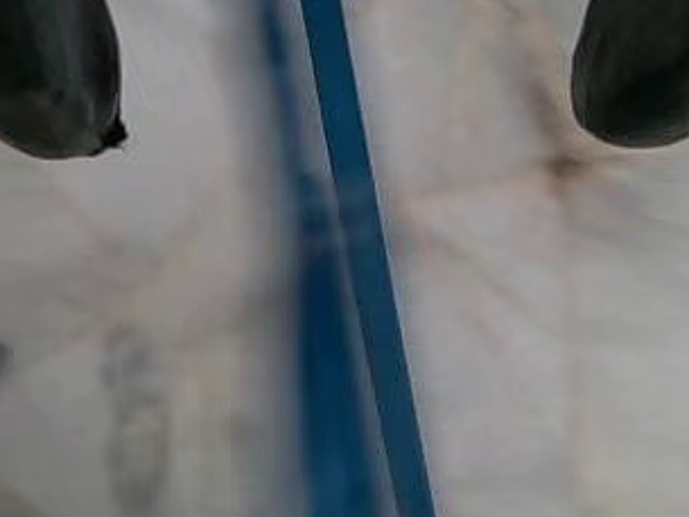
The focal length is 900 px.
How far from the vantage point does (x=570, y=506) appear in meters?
0.913

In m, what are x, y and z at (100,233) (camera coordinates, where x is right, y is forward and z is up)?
(-0.248, 0.897, 0.025)

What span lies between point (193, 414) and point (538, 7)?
54.0 cm

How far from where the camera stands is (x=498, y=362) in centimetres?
86.0

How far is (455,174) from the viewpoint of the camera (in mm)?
793

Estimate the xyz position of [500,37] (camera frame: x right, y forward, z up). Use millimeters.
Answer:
(126, 739, 180)

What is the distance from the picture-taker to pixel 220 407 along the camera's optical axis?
0.949 metres

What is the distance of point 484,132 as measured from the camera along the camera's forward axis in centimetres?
77.2

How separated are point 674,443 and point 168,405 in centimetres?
50.5

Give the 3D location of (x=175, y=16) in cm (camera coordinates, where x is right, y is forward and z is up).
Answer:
(-15.1, 78.5, 21.5)

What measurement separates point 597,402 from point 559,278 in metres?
0.133

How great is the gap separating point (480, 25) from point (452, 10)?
26 mm

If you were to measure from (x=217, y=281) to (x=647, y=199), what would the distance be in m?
0.401

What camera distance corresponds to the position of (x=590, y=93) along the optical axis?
0.350 ft

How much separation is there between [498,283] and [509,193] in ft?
0.286

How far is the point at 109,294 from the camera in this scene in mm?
923

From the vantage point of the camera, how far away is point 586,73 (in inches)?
4.23

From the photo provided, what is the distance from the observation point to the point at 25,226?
2.992 feet
